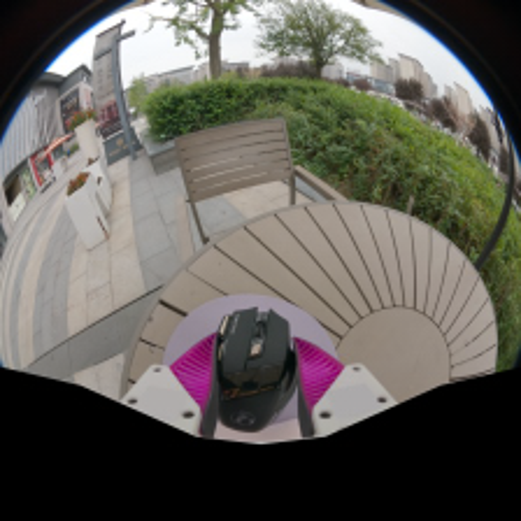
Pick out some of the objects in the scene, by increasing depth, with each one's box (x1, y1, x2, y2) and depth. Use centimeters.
round purple mouse pad: [163, 295, 337, 423], 27.7 cm
brown slatted chair: [174, 119, 340, 242], 74.5 cm
white planter: [81, 160, 112, 214], 187.9 cm

